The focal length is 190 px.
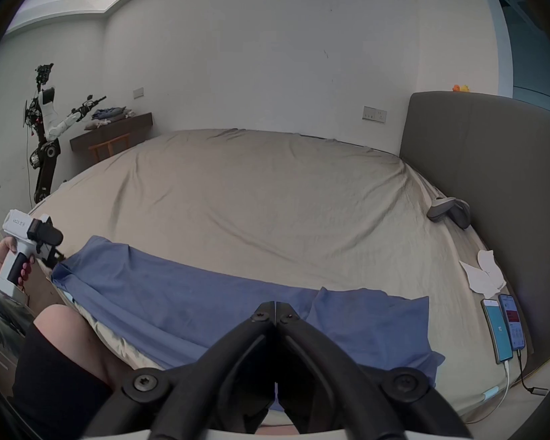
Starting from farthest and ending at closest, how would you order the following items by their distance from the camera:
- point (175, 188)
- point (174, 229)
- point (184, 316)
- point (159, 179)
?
point (159, 179), point (175, 188), point (174, 229), point (184, 316)

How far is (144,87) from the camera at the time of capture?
4.228 feet

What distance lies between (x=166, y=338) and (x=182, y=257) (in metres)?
0.163

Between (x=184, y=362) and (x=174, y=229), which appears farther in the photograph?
(x=174, y=229)

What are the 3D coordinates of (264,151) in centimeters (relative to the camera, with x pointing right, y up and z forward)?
(-5.2, 33.2, 88.5)

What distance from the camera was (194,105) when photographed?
1359mm

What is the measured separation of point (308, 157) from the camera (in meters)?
0.837

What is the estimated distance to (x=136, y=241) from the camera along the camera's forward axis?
348 millimetres

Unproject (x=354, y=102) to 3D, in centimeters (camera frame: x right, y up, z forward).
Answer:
(56.0, 83.3, 109.9)

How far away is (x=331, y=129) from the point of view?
1260 mm

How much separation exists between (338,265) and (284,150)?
741 mm

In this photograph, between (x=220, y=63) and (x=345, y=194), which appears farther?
(x=220, y=63)

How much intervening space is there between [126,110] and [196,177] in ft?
5.655

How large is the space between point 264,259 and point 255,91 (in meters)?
1.370

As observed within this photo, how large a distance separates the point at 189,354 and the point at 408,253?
1.463ft

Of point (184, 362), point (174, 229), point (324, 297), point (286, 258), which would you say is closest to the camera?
point (184, 362)

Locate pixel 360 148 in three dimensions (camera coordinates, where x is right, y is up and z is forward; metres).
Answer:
(0.573, 0.479, 1.132)

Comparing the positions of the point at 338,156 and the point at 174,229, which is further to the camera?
the point at 338,156

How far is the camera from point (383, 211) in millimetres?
487

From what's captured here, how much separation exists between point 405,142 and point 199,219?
53.81 inches

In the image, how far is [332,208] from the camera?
1.591ft

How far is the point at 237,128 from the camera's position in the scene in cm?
141.6

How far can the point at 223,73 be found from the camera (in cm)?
116.5
